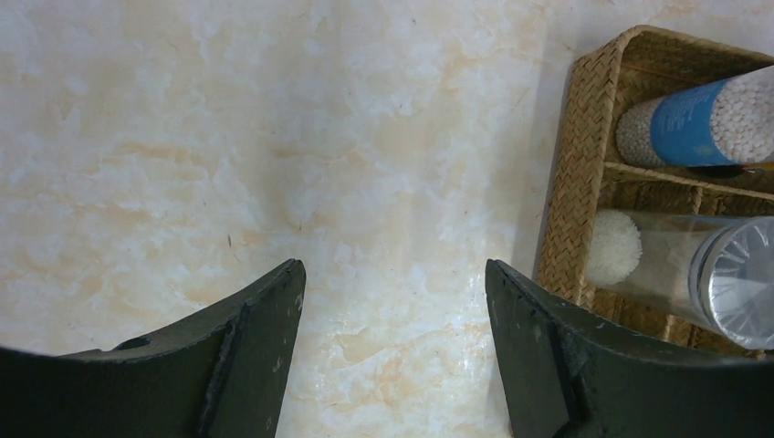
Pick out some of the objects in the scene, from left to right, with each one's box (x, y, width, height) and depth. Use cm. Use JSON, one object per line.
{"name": "woven basket", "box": [539, 26, 235, 331], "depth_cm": 33.0}
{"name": "clear plastic jar", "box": [586, 210, 188, 139], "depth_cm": 20.0}
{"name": "clear plastic jar", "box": [616, 67, 158, 100], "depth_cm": 24.2}

